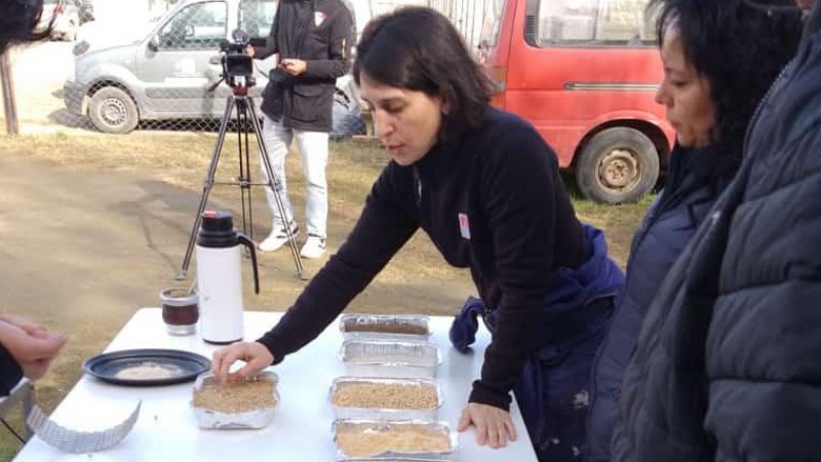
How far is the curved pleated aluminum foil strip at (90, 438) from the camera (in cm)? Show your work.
Edges: (26, 422), (138, 419)
Actual size across the view: about 19.3 cm
Size in the image = sqrt((138 - 26)^2 + (422 - 419)^2) = 112 px
Focal length: about 930 px
Depth = focal length * actual size / size in the image = 930 * 19.3 / 112 = 160.3 cm
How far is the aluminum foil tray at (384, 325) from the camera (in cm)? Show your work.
Edges: (339, 326), (429, 326)
Actual size across the view: about 20.4 cm
Size in the image = 429 - 339 = 90 px
Depth = focal length * actual size / size in the image = 930 * 20.4 / 90 = 210.8 cm
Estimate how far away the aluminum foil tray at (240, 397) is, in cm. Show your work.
Edges: (190, 404), (279, 399)
Actual size across the view: about 15.5 cm
Size in the image = sqrt((279 - 190)^2 + (404 - 399)^2) = 89 px
Depth = focal length * actual size / size in the image = 930 * 15.5 / 89 = 162.0 cm
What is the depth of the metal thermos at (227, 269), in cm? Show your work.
Edges: (222, 210), (228, 344)
Actual size across the view: about 29.2 cm
Size in the image = sqrt((228 - 222)^2 + (344 - 210)^2) = 134 px
Depth = focal length * actual size / size in the image = 930 * 29.2 / 134 = 202.7 cm
